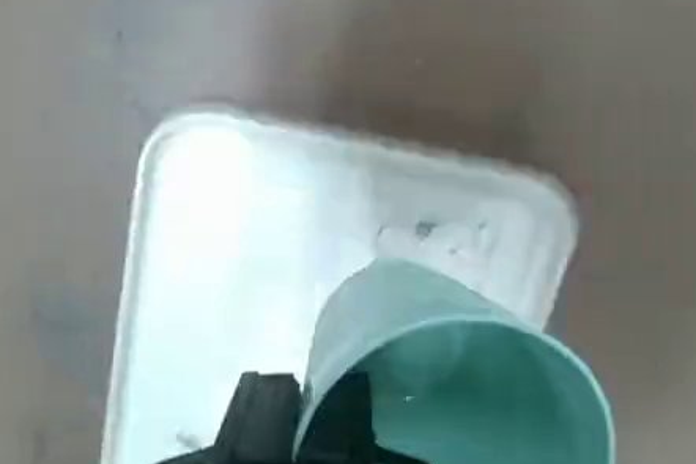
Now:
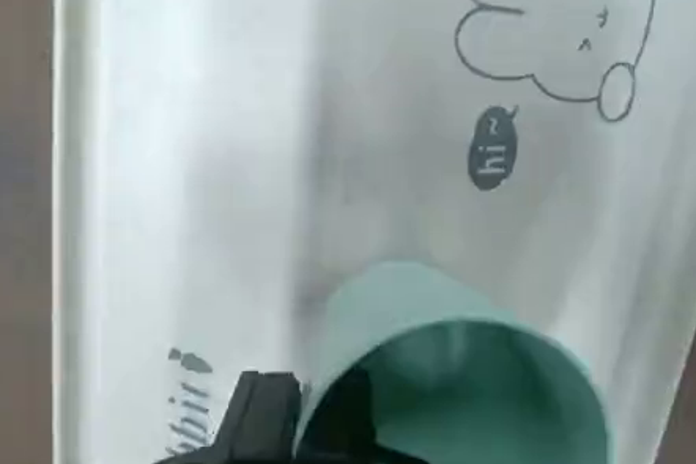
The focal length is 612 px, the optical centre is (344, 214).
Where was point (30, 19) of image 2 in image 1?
[106, 243]
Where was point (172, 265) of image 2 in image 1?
[181, 387]
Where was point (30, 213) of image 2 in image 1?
[93, 351]
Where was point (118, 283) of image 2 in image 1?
[146, 396]
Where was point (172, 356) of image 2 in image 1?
[176, 439]
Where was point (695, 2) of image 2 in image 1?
[512, 262]
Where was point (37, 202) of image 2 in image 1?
[98, 345]
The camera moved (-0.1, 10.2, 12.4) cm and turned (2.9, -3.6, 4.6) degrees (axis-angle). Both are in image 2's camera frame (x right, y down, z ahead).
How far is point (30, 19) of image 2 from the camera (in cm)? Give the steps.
Match in image 1: (106, 243)
Lens distortion: small
Corrected for the turn = (106, 243) rotated by (-2.9, 3.6, -4.6) degrees = (153, 290)
Disparity in y = 290 - 19 = 271 px
Pixels from centre = 290 - 214 = 76 px
Depth = (focal length × move down - pixels from centre × move ahead) / disparity = (612 × 10.2 - 76 × 12.4) / 271 = (6242.4 - 942.4) / 271 = 5300 / 271 = 19.6 cm
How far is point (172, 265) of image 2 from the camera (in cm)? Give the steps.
Match in image 1: (181, 387)
Lens distortion: small
Corrected for the turn = (181, 387) rotated by (-2.9, 3.6, -4.6) degrees = (235, 429)
Disparity in y = 429 - 265 = 164 px
Pixels from centre = 429 - 214 = 215 px
Depth = (focal length × move down - pixels from centre × move ahead) / disparity = (612 × 10.2 - 215 × 12.4) / 164 = (6242.4 - 2666) / 164 = 3576.4 / 164 = 21.8 cm
